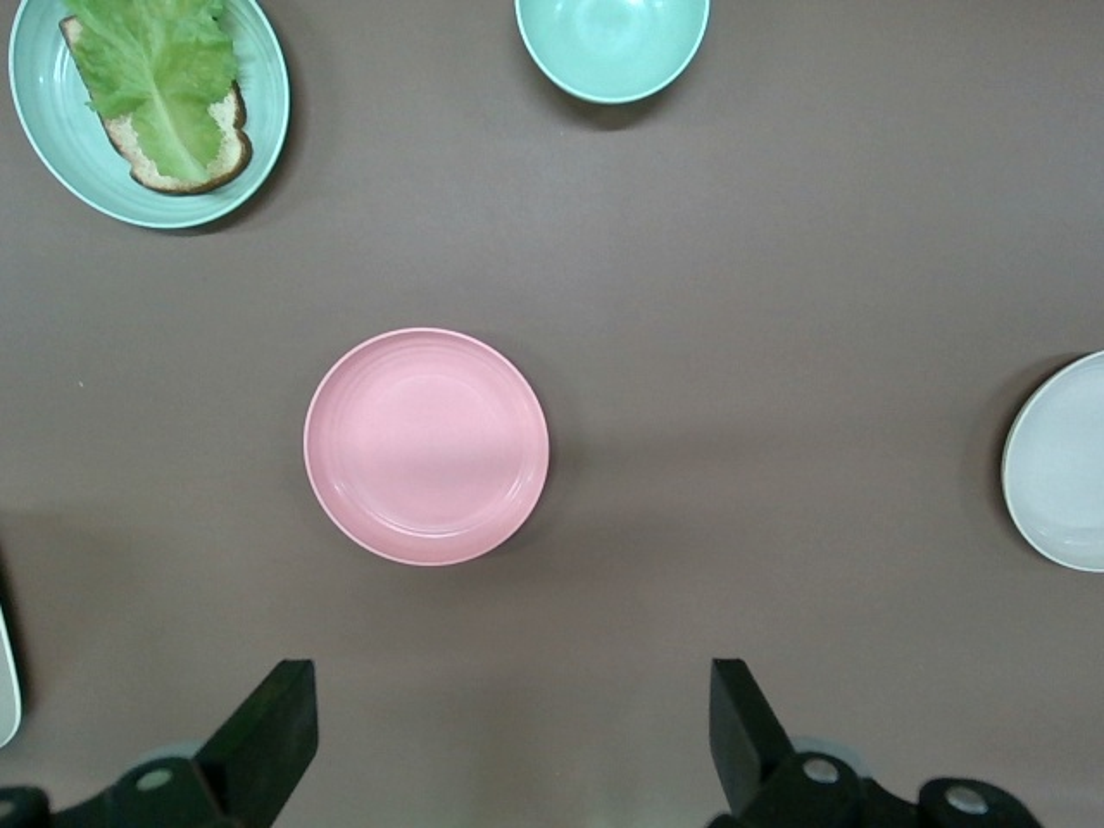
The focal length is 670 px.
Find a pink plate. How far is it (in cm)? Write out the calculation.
Location: (425, 447)
Edge pixels: (304, 446), (549, 446)
Size in the image = 549 - 304 = 245 px
Physical size ~ 19.7 cm
Distance from the camera = focal length * physical size / size in the image = 670 * 19.7 / 245 = 53.9 cm
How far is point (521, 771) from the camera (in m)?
0.625
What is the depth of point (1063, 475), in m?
0.570
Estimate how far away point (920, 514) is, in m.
0.584
